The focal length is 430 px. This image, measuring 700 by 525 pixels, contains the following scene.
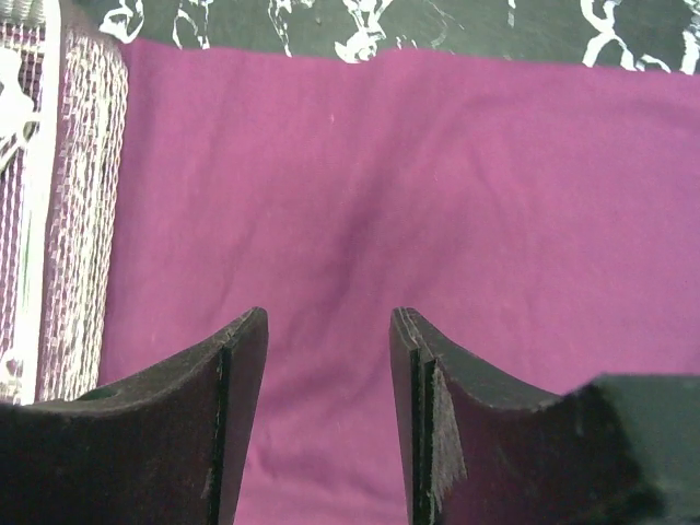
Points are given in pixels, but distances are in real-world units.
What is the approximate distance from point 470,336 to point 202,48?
0.757ft

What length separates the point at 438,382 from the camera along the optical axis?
8.2 centimetres

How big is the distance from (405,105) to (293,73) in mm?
66

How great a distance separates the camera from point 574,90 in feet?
0.782

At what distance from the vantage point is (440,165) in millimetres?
246

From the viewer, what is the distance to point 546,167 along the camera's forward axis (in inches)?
9.60

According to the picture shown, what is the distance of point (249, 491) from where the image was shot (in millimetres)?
273

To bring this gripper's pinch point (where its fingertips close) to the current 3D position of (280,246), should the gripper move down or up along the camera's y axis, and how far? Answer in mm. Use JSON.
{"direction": "up", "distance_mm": 29}

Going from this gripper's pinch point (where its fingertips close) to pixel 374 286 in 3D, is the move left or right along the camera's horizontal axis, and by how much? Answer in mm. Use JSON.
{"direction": "right", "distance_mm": 22}

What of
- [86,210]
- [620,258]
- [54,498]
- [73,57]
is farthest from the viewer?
[620,258]

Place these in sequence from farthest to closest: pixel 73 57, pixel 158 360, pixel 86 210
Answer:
1. pixel 158 360
2. pixel 86 210
3. pixel 73 57

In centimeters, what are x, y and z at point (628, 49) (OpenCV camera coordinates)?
(15.5, -12.1, 23.7)

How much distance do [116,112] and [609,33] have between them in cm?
28.1

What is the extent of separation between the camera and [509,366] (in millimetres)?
257

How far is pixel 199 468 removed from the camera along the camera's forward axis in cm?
7.7

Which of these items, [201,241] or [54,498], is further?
[201,241]

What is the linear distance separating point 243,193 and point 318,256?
0.191 ft

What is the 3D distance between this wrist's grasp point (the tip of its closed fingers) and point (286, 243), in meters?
0.115

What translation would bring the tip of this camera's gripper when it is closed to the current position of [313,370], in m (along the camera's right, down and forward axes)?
(-0.015, 0.047, 0.114)

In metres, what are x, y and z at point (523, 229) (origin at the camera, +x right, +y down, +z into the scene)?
(0.100, -0.022, 0.248)

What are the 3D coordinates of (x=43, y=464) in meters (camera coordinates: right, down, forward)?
(-0.030, 0.019, 0.042)

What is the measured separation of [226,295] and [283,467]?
11.4 centimetres

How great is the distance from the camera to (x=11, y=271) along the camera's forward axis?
0.869ft

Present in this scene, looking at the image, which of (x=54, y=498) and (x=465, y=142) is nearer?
(x=54, y=498)

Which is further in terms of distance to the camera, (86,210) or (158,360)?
(158,360)

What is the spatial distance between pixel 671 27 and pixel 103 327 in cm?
37.1

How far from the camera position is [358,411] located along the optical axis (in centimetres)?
26.5
